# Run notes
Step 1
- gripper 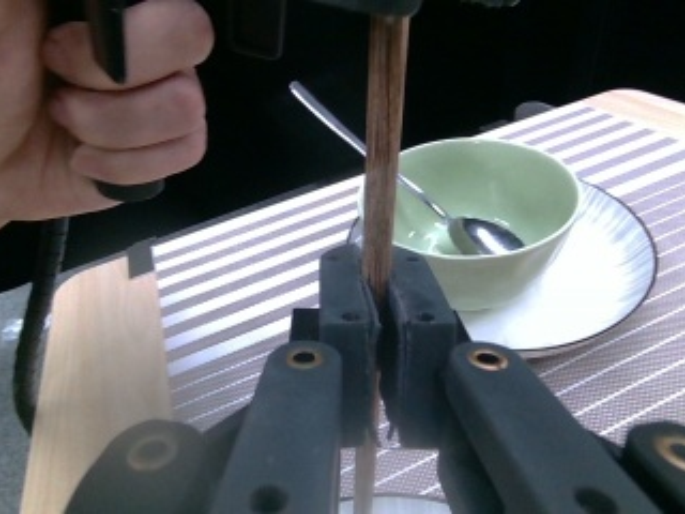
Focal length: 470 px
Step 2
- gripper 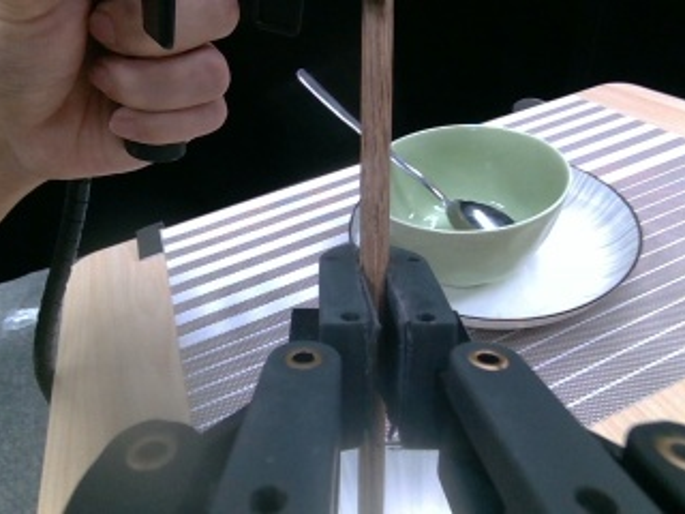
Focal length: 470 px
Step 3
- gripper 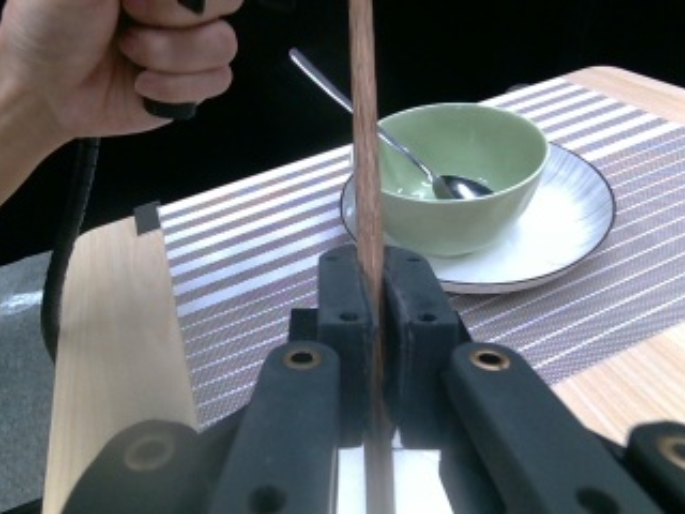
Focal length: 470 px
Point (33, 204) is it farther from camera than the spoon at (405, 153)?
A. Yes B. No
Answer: A.
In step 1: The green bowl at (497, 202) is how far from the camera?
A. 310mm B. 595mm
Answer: A.
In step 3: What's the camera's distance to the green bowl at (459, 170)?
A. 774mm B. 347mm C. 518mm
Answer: B.
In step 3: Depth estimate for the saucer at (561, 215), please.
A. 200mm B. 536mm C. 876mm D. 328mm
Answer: D.
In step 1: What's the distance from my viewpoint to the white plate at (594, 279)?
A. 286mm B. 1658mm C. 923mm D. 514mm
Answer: A.
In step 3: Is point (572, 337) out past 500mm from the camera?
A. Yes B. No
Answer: B.
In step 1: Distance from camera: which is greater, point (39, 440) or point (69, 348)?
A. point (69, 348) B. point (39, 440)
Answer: A.
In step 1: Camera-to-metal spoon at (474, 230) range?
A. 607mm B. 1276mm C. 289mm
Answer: C.
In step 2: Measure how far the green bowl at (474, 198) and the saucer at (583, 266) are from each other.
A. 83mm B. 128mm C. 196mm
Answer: A.
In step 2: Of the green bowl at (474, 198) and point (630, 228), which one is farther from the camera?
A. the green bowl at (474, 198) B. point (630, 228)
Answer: A.
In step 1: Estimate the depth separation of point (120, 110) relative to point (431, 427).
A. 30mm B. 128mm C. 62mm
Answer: C.
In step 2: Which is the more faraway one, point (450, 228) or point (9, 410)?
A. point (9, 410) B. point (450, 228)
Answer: A.
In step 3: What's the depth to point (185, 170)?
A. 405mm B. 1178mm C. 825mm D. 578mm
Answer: B.
